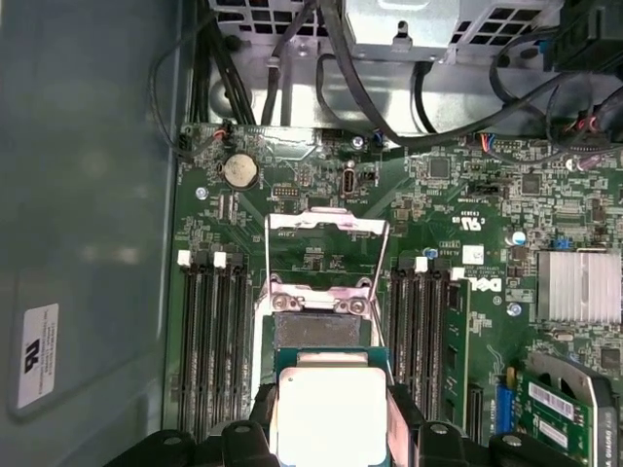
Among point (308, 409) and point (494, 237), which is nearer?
point (308, 409)

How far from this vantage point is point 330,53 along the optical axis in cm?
25.8

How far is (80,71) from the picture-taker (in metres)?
0.137

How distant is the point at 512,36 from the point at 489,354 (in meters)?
0.198

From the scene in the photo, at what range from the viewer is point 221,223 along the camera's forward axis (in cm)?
23.7

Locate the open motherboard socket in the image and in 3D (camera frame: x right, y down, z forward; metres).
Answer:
(316, 332), at (0.004, 0.056, 0.232)

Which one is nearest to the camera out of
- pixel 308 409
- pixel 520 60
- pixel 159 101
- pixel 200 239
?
pixel 308 409

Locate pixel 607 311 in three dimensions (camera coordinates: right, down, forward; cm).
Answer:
(17.5, 4.3, 22.4)

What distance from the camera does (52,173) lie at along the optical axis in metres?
0.125

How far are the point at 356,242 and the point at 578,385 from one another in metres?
0.131

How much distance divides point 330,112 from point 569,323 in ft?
0.649

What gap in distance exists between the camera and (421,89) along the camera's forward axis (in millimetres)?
250

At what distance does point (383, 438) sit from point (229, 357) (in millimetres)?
113

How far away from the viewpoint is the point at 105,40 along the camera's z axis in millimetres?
153

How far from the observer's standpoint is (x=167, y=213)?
230mm

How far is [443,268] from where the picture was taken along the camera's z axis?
8.77 inches

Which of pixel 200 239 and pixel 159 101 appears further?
pixel 200 239

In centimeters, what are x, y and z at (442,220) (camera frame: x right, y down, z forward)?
(8.2, -1.1, 23.9)
